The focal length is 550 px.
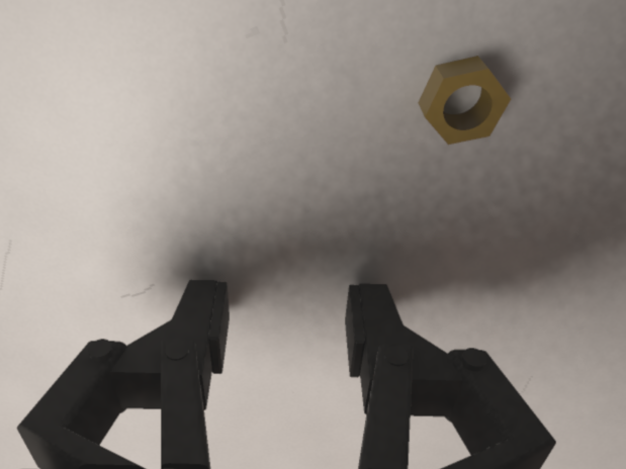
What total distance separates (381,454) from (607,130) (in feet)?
0.243

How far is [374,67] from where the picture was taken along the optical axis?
99 millimetres

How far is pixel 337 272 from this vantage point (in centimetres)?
12.8

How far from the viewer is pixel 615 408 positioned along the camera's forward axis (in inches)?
6.37

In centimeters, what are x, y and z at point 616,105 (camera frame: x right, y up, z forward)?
(5.6, 2.4, 10.5)

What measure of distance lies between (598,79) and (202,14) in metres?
0.072

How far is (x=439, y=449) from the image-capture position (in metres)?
0.173

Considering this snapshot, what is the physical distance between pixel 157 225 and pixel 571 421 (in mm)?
133

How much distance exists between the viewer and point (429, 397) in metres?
0.110

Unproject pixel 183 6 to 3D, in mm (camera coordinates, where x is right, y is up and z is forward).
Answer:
(-22, 39, 91)

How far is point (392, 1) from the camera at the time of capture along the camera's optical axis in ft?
0.303

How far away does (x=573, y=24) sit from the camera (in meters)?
0.096

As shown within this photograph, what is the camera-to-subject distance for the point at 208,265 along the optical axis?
12.5 cm
